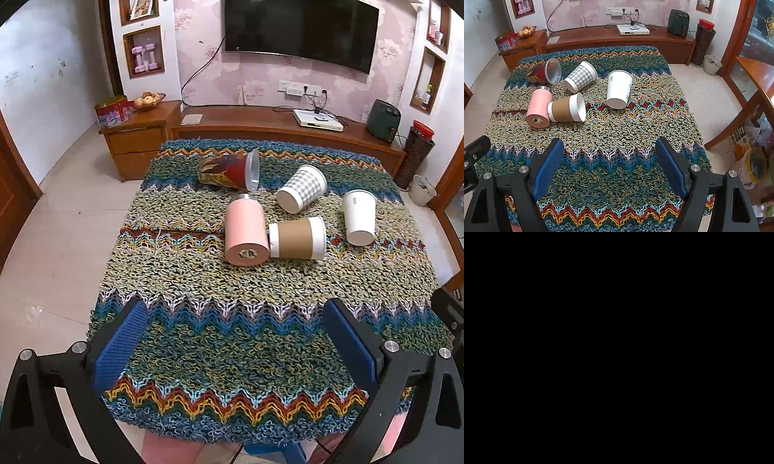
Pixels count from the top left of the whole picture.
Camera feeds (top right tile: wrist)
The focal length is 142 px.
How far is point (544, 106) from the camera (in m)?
0.33
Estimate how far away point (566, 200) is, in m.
0.23
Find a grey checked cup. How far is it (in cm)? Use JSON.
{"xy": [581, 76], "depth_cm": 39.1}
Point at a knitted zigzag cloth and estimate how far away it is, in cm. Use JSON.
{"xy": [608, 180], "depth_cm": 26.3}
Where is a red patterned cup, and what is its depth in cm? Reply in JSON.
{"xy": [544, 75], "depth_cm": 40.5}
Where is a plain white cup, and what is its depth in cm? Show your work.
Position in the image: (619, 89)
Edges: (617, 109), (621, 70)
Size in pixels = sqrt((621 - 617)^2 + (109 - 70)^2) = 39 px
Real size: about 10.3 cm
Depth = focal length * real size / size in pixels = 142 * 10.3 / 39 = 37.5 cm
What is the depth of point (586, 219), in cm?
20.6
